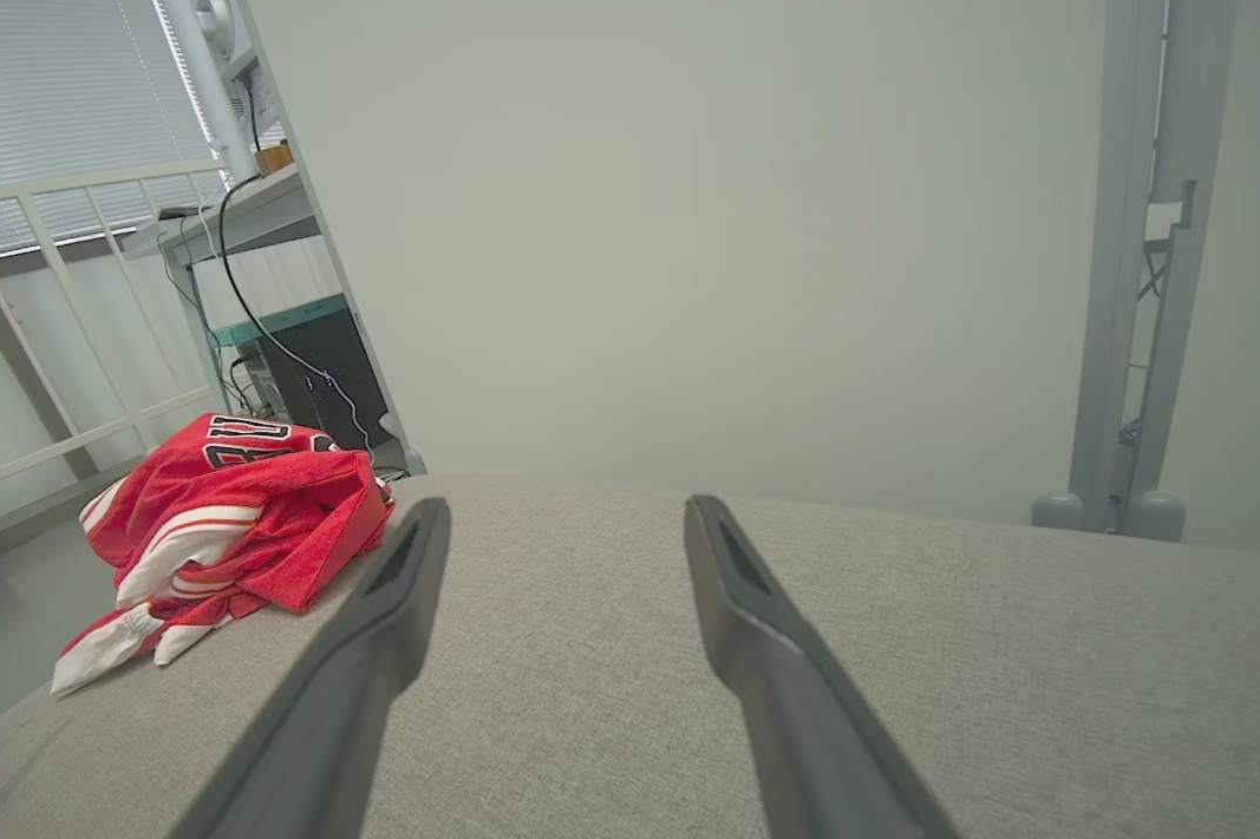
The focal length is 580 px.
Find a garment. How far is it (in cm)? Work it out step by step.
Pixel: (249, 506)
Endpoints: (163, 445), (231, 619)
Apparent span = √((231 − 163)² + (619 − 445)²) = 187 px
True span ≈ 13.6 cm
Depth = focal length × true span ÷ apparent span = 580 × 13.6 ÷ 187 = 42.2 cm
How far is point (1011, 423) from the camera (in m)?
0.512
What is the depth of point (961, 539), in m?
0.305
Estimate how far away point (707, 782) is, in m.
0.203
